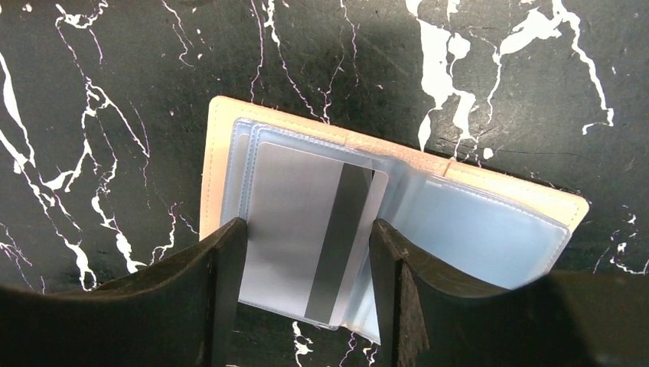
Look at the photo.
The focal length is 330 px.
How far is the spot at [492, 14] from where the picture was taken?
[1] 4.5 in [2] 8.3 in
1
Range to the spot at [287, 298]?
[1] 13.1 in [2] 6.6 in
2
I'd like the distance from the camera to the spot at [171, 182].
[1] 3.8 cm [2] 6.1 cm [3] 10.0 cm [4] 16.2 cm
4
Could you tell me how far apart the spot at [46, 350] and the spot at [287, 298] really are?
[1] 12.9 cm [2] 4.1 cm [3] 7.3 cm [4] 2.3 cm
1
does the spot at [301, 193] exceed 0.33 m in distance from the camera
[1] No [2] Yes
1
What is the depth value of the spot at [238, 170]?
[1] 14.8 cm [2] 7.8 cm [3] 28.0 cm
1
